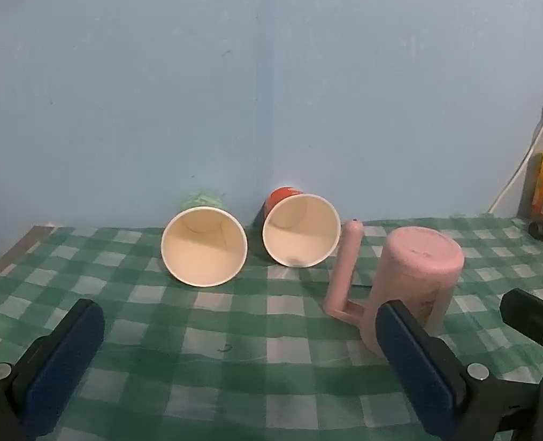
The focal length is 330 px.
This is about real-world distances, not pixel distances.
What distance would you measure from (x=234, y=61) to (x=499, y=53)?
0.439 m

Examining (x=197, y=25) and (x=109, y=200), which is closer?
(x=197, y=25)

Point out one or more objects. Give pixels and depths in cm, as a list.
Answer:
- cup (417, 273): 21.4 cm

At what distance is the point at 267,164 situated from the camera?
440 millimetres

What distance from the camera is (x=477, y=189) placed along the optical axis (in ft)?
1.628

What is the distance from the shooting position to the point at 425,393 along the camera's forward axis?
0.234 feet

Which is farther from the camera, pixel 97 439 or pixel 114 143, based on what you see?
pixel 114 143

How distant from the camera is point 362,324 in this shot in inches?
10.78

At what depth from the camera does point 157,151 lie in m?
0.413

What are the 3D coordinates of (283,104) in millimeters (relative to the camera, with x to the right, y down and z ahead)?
(18, -150, 408)

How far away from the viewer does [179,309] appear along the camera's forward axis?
0.296 metres

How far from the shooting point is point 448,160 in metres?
0.468

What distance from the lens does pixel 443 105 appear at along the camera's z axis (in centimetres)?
42.9

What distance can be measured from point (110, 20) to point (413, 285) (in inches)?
17.60

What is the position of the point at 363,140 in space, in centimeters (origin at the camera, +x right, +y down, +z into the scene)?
(13.1, -11.1, 44.0)

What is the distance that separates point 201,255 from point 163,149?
0.156 m

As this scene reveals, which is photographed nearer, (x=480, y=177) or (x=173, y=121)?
(x=173, y=121)

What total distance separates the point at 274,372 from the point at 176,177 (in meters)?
0.294
